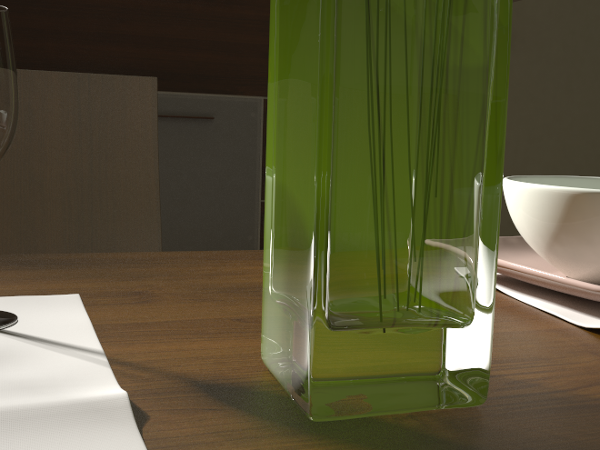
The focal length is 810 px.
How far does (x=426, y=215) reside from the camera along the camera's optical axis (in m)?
0.43

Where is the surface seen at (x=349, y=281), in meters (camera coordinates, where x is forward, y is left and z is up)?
(0.43, -0.03, -0.03)

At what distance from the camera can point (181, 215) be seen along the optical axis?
2.79 meters

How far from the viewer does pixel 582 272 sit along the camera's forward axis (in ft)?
2.53

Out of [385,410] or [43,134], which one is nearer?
[385,410]

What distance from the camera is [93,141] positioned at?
134cm

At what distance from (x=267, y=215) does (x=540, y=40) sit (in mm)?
3316

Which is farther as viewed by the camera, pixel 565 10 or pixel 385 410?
pixel 565 10

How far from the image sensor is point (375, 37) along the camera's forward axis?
16.3 inches

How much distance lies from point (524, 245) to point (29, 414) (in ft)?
2.11

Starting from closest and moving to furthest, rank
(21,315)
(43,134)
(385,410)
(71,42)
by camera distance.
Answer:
1. (385,410)
2. (21,315)
3. (43,134)
4. (71,42)

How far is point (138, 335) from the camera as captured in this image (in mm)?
607

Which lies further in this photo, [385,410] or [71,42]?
[71,42]

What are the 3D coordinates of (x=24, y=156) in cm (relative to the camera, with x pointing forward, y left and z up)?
(130, 43, 11)

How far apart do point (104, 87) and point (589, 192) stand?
0.88 m

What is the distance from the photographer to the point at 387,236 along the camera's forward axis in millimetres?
430

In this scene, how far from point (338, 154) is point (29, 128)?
39.6 inches

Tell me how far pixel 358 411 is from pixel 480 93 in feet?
0.61

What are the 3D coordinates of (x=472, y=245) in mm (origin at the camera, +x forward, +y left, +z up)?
(446, -96, -11)

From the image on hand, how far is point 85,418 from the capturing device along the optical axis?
1.39ft

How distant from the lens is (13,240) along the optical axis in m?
1.27

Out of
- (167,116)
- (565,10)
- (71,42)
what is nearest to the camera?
(167,116)

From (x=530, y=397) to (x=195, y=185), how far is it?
7.79 ft
